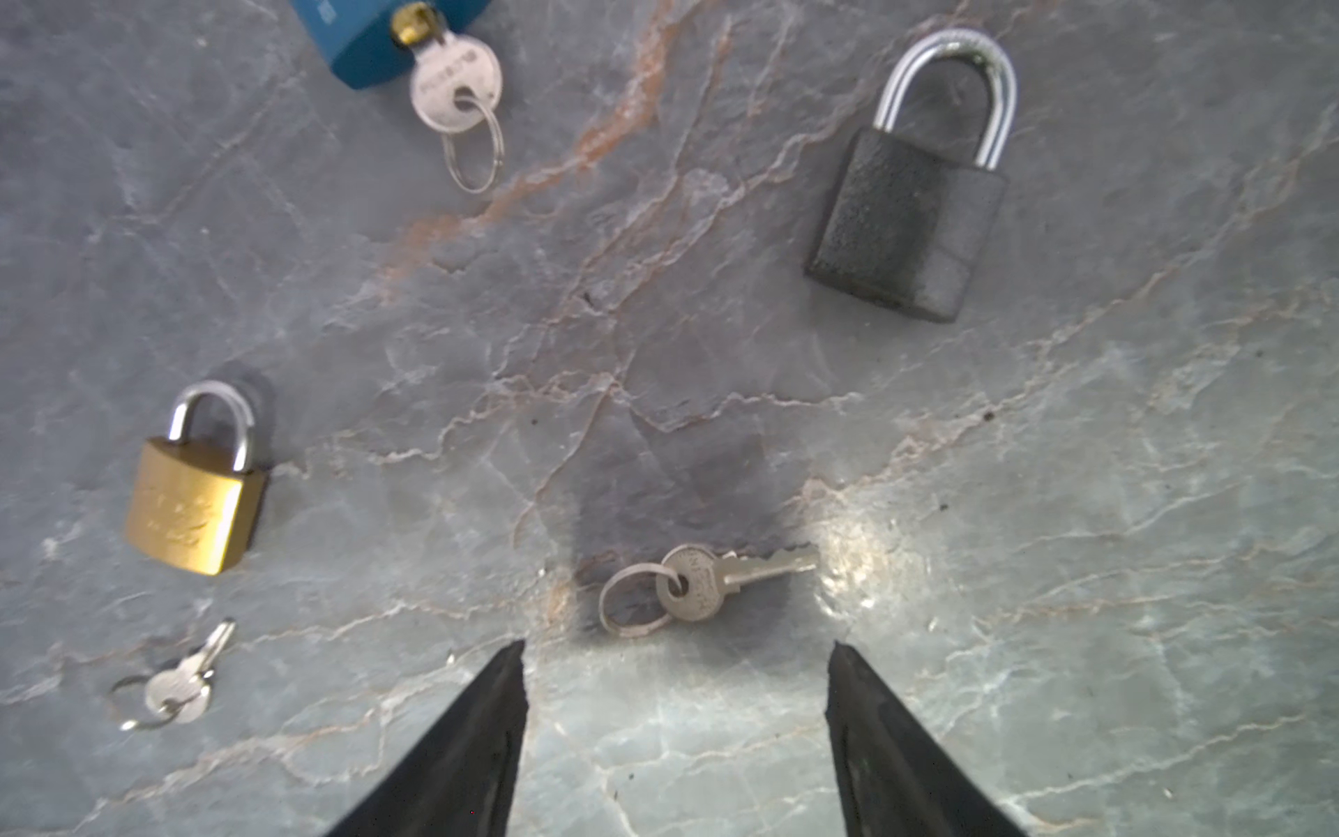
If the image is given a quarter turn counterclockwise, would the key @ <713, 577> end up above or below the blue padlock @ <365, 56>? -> above
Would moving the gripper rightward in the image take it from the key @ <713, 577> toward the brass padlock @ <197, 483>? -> no
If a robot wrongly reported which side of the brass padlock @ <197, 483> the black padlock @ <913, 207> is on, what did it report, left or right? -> left
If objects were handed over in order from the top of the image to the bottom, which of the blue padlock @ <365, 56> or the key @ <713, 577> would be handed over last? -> the key
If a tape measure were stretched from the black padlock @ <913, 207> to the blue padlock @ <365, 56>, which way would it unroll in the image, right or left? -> left
